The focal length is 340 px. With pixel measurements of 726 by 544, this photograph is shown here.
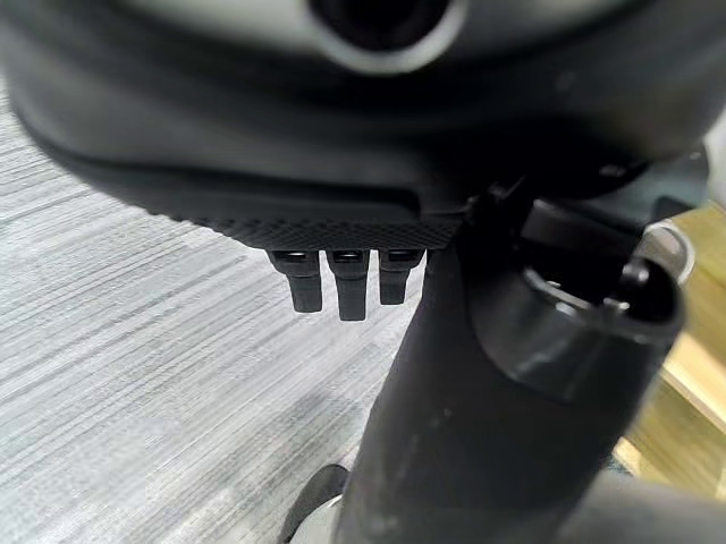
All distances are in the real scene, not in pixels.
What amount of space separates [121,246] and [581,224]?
2.456 feet

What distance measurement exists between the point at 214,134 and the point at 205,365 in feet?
1.963

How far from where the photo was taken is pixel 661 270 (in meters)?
0.060

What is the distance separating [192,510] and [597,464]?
59.5cm

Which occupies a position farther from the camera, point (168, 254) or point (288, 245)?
point (168, 254)

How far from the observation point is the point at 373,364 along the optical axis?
63.2 centimetres

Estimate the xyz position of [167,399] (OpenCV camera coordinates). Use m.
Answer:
(-0.332, 0.175, 0.535)

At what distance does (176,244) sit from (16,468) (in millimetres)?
394

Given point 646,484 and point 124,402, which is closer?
point 646,484

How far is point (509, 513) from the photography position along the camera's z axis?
0.214 ft

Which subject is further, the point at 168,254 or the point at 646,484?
the point at 168,254

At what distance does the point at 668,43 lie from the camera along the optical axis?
4.0 centimetres

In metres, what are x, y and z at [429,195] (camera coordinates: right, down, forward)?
(0.008, -0.016, 0.060)

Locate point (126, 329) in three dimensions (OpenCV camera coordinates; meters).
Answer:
(-0.415, 0.069, 0.561)

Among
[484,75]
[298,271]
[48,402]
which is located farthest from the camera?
[48,402]

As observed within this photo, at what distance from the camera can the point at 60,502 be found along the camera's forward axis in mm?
458

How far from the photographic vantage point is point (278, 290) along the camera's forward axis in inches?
25.53

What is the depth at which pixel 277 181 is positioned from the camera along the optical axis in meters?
0.057

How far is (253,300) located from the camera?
2.062 feet

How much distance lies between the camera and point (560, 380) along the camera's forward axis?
0.181 feet

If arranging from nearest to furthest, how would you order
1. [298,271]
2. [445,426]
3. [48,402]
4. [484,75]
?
[484,75] < [445,426] < [298,271] < [48,402]

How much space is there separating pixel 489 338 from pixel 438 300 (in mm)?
15

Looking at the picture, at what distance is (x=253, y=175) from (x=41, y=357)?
69.1cm
